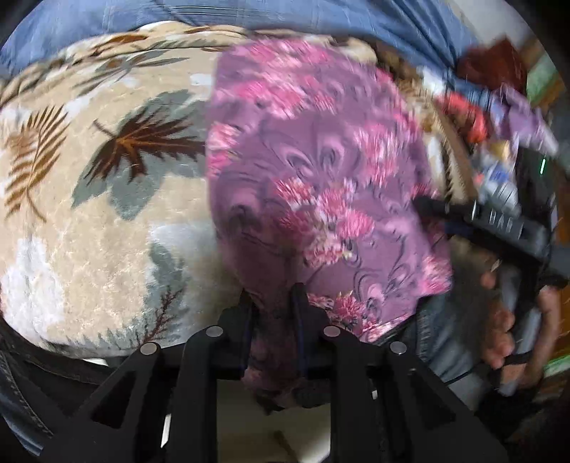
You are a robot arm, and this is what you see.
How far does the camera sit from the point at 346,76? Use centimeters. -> That's 17.4 cm.
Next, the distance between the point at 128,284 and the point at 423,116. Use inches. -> About 21.1 in, straight-line.
